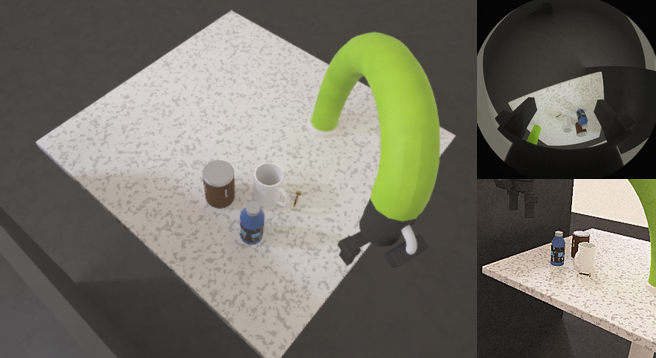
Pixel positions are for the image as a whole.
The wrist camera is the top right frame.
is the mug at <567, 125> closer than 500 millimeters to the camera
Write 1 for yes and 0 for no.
1
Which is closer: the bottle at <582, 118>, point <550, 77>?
the bottle at <582, 118>
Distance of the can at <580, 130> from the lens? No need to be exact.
about 321 millimeters
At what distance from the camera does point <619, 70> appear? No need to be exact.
about 293 millimeters
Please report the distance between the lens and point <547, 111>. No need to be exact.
about 372 millimeters
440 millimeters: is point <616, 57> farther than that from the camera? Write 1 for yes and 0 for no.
1
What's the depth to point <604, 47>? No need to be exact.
about 867 millimeters
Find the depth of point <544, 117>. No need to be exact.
about 390 millimeters
